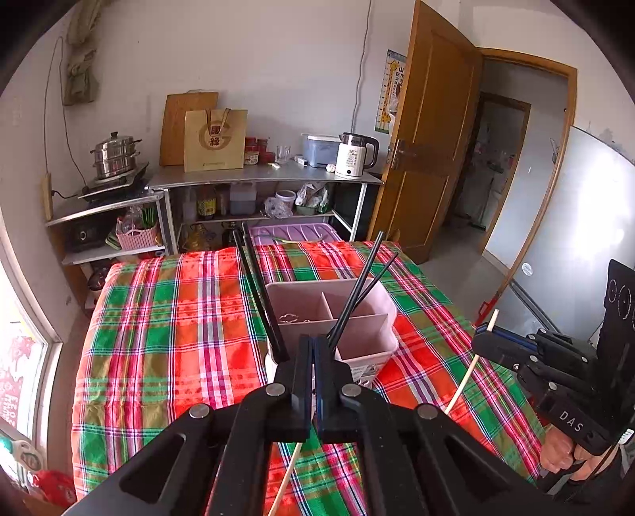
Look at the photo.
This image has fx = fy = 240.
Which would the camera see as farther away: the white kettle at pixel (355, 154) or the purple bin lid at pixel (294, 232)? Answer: purple bin lid
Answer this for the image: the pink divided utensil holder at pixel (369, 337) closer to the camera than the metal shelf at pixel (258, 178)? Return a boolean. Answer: True
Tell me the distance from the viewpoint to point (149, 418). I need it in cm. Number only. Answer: 22.9
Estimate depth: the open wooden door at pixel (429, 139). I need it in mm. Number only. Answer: 1200
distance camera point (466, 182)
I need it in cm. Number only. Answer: 278.4
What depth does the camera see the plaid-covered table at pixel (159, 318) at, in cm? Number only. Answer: 36.7
